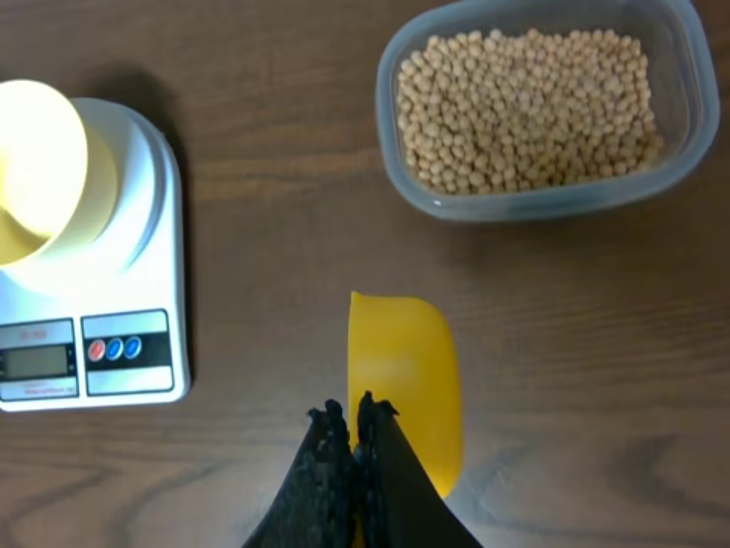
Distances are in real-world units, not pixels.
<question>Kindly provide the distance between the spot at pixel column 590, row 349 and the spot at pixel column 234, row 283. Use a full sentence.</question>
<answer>A straight line from the spot at pixel column 590, row 349 to the spot at pixel column 234, row 283 would be 23.1 centimetres long.</answer>
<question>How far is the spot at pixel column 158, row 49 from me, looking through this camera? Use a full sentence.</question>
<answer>The distance between the lens and the spot at pixel column 158, row 49 is 37.9 centimetres.</answer>
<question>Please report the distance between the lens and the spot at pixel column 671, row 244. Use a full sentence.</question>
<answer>The camera sees the spot at pixel column 671, row 244 at a depth of 30.1 centimetres.</answer>
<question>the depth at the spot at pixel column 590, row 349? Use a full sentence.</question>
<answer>Looking through the camera, the spot at pixel column 590, row 349 is about 29.9 centimetres away.</answer>
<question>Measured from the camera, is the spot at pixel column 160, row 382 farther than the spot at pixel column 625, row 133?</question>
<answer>Yes</answer>
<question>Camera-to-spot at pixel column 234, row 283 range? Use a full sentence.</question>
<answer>Measured from the camera, the spot at pixel column 234, row 283 is 34.0 centimetres away.</answer>
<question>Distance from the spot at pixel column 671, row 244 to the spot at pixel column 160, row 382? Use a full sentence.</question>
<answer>Going straight from the spot at pixel column 160, row 382 to the spot at pixel column 671, row 244 covers 33.2 centimetres.</answer>
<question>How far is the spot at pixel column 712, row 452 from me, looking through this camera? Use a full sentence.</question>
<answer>The camera is separated from the spot at pixel column 712, row 452 by 28.1 centimetres.</answer>
